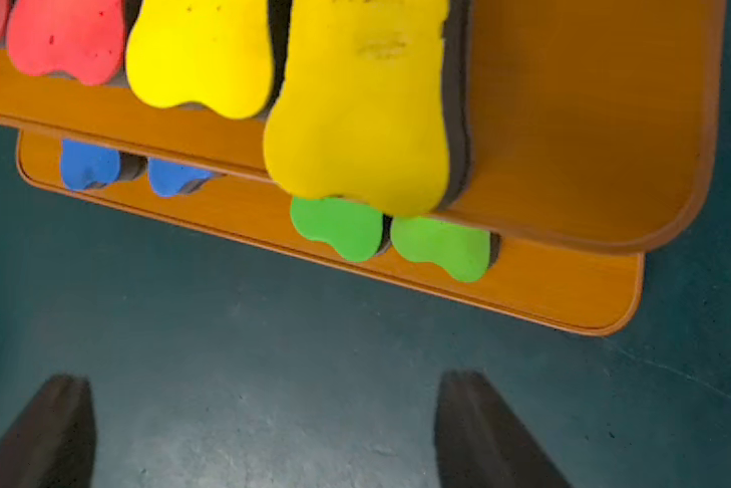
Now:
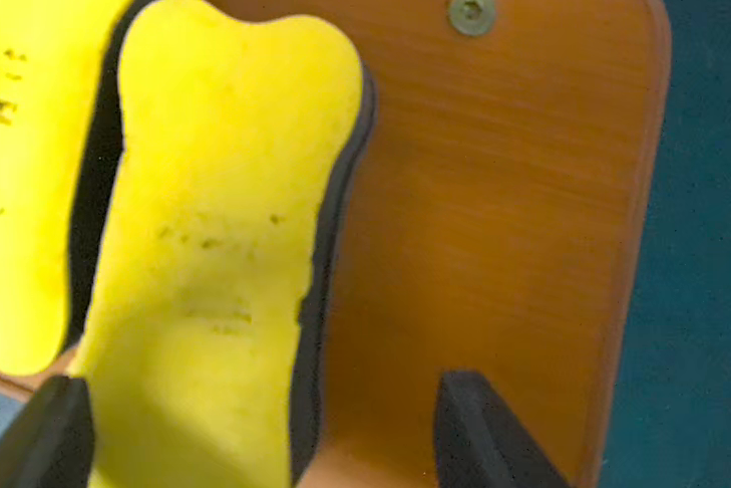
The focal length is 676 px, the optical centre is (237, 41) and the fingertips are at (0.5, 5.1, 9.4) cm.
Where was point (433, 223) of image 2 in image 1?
out of view
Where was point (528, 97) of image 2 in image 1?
out of view
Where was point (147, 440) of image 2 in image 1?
[336, 142]
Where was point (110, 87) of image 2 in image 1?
out of view
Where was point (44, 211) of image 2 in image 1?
[248, 0]
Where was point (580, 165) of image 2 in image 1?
out of view
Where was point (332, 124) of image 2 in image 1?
out of view
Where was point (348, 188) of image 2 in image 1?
out of view
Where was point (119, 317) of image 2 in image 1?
[308, 63]
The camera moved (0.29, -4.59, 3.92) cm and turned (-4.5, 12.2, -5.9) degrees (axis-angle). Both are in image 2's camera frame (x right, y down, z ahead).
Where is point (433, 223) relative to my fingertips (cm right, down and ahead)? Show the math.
In image 1: out of view, so can't triangulate
Depth: about 11.2 cm
Right of the camera: about 3.3 cm
Down from the camera: about 2.8 cm
From the fingertips = (right, down, depth) - fingertips = (3.3, 2.8, 11.2) - (0.5, 5.1, 9.4) = (2.8, -2.3, 1.8) cm
Between the fingers? no
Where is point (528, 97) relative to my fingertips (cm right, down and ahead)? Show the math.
In image 1: out of view, so can't triangulate
Depth: about 11.1 cm
Right of the camera = (x - centre x) * depth / focal length = (528 - 237) * 11.1 / 676 = 4.8 cm
Down from the camera = (y - centre y) * depth / focal length = (97 - 41) * 11.1 / 676 = 0.9 cm
From the fingertips = (right, down, depth) - fingertips = (4.8, 0.9, 11.1) - (0.5, 5.1, 9.4) = (4.3, -4.2, 1.7) cm
Between the fingers? no
